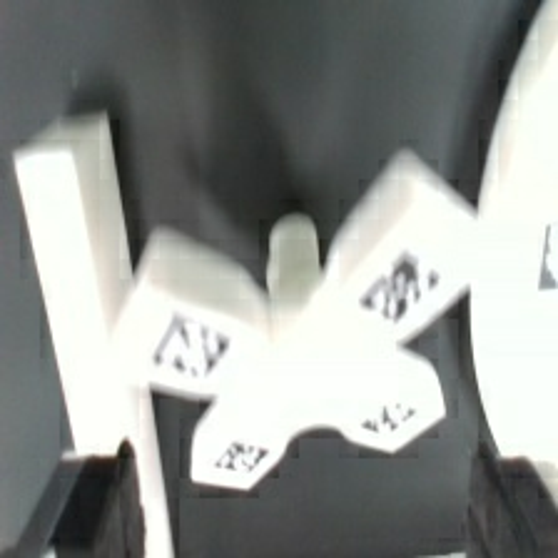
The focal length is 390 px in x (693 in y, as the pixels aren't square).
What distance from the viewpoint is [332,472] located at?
0.20 meters

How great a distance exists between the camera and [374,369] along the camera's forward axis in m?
0.15

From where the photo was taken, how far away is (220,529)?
0.21 metres

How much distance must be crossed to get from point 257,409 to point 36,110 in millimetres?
110

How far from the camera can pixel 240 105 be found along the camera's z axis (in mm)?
156

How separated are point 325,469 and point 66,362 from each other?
120 mm

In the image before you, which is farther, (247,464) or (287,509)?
(287,509)

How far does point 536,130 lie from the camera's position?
148 mm

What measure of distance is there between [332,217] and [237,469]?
0.08m

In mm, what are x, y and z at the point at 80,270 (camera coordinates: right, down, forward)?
(-71, -1, 140)

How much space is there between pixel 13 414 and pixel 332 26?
179mm

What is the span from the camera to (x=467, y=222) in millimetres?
108

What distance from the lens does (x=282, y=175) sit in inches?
6.39

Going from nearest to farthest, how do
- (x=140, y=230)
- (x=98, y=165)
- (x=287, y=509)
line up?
(x=98, y=165), (x=140, y=230), (x=287, y=509)

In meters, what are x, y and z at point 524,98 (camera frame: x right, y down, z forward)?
(0.087, -0.036, 0.142)

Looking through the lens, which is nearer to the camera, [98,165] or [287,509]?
[98,165]

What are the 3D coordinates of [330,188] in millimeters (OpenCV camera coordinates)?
(20, -20, 164)

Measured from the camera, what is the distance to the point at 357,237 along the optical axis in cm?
11.3

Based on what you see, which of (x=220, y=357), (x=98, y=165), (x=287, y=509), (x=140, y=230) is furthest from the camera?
(x=287, y=509)

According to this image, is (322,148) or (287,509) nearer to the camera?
(322,148)

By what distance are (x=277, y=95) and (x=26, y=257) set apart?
4.57 inches

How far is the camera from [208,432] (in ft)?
0.57

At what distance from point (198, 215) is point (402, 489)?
12.8 cm
